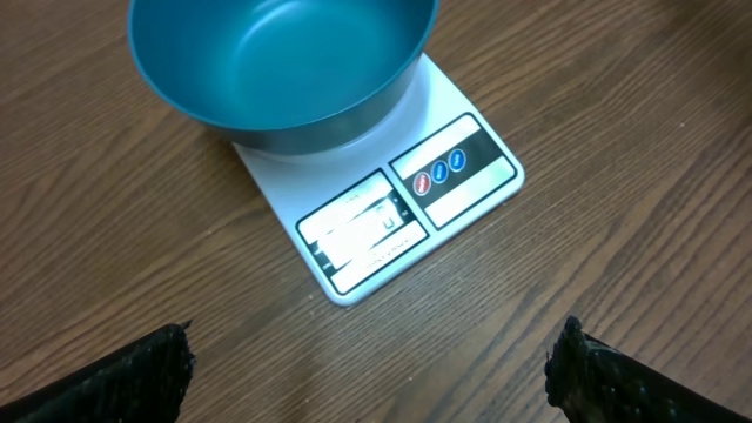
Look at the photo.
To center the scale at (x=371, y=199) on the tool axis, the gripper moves 0.3 cm to the left and 3.0 cm down.
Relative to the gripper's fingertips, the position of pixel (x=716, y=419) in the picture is lower.
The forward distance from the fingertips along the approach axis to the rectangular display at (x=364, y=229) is 14.4 cm.
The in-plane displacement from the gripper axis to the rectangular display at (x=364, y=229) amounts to 0.8 cm to the left and 4.5 cm down.
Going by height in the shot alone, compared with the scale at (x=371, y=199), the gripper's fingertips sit lower.
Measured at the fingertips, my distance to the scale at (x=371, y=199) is 15.9 cm.
